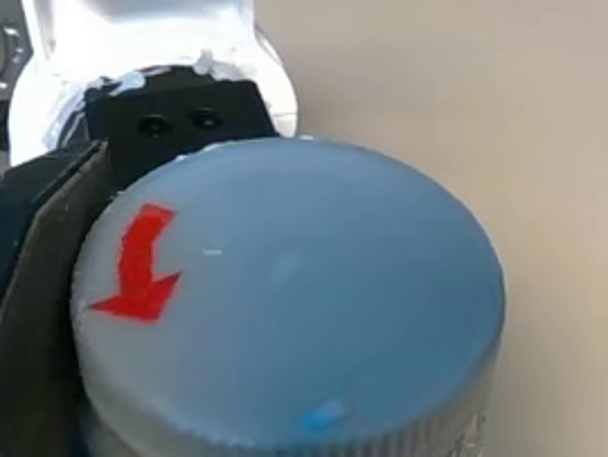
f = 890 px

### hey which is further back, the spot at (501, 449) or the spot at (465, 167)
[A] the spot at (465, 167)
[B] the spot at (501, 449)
A

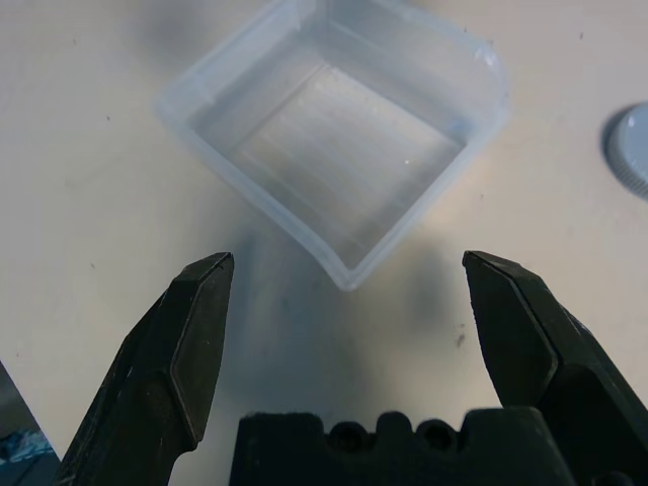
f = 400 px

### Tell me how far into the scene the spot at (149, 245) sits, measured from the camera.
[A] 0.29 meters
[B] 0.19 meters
B

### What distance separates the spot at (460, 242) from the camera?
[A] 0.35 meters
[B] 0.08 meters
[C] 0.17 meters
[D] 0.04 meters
C

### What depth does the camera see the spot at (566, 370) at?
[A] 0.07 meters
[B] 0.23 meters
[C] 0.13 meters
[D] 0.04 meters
A

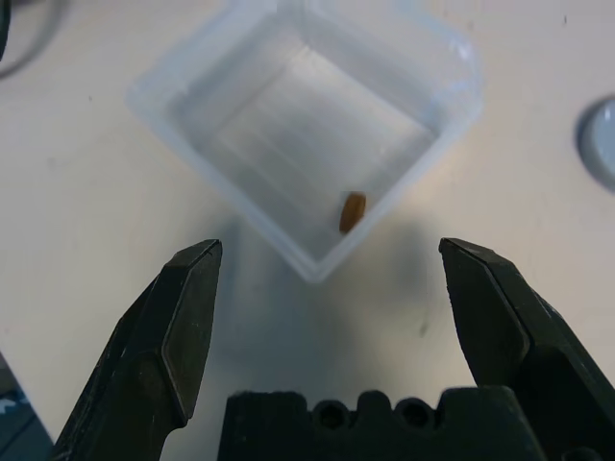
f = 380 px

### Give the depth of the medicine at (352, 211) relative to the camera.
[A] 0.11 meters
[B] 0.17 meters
B

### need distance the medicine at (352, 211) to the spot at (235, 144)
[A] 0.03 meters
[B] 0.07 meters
B

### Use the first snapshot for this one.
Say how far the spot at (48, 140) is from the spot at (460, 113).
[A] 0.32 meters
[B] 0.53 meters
A

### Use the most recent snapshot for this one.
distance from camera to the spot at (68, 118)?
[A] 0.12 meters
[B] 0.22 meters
B

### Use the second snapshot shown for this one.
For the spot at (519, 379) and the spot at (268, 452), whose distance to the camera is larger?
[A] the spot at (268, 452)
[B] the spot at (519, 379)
B

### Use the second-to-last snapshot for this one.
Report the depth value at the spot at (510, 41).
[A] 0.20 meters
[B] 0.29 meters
A

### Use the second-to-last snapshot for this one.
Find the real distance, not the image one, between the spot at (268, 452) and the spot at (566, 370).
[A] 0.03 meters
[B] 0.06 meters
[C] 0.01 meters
B

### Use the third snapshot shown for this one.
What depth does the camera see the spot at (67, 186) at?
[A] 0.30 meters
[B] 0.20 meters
B

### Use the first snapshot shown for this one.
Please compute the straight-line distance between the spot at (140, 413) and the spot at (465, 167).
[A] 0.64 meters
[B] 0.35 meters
B

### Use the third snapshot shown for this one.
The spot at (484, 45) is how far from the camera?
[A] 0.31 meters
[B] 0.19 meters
B

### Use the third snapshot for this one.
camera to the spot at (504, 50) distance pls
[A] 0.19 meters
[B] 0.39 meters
A

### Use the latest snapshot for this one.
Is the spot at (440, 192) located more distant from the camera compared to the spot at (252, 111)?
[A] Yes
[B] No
B

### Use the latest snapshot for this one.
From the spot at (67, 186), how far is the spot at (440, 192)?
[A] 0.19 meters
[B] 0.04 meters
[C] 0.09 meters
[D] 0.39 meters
A

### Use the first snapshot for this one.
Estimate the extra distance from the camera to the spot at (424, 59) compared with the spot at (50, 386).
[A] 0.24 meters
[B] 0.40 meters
B

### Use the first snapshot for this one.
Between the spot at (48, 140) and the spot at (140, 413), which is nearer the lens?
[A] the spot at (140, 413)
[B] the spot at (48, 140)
A

